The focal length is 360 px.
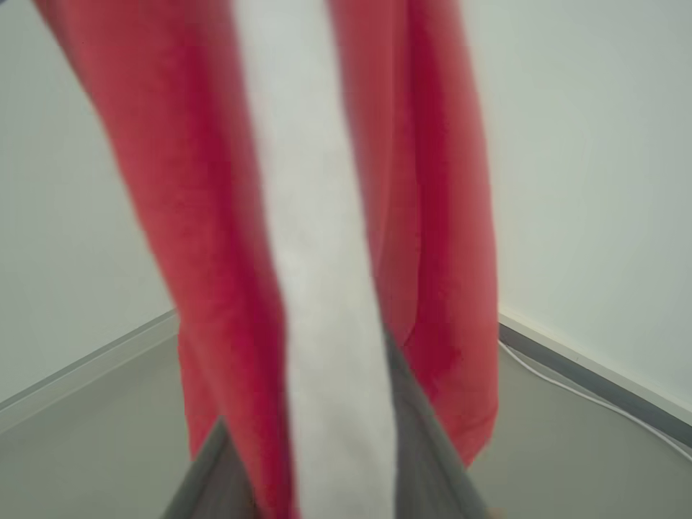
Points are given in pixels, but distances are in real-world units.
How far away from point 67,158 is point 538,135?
0.630 metres

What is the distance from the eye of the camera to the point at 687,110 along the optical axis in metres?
0.378

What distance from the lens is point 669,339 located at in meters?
0.445

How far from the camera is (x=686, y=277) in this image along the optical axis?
0.416 meters

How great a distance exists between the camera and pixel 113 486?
403mm

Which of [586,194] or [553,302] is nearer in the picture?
[586,194]

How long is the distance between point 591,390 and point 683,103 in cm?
35.9

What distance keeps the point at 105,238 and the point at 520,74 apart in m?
0.631

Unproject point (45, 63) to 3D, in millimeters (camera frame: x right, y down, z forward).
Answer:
(-381, -250, 433)

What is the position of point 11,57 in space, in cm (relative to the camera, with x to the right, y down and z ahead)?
(-40.5, -24.7, 40.7)

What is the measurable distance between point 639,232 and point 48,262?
787 millimetres

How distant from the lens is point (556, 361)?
52.5 centimetres

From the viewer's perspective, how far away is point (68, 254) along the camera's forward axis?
0.507 meters

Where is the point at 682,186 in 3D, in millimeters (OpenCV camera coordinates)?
(356, -77, 393)

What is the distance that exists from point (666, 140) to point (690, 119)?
0.026 meters

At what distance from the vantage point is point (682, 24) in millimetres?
359

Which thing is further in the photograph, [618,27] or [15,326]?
[15,326]

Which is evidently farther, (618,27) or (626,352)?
(626,352)

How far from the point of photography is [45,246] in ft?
1.584

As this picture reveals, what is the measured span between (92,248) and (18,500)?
14.06 inches

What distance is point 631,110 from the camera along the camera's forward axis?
1.334ft
